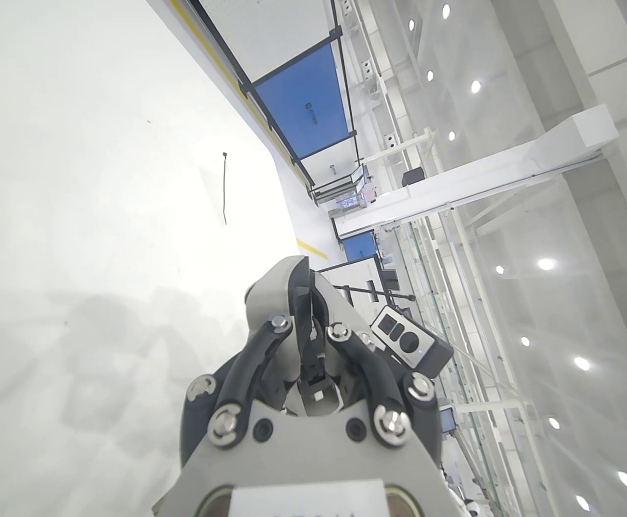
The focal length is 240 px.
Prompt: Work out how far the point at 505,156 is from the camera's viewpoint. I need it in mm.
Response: About 2869 millimeters.

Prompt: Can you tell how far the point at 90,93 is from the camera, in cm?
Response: The depth is 19.3 centimeters.

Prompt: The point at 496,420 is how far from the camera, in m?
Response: Maybe 4.048 meters.

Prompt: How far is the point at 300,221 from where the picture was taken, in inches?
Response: Approximately 103.7 inches.

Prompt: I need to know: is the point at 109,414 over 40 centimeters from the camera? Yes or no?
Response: no

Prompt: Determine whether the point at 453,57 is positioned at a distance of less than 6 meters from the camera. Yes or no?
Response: yes

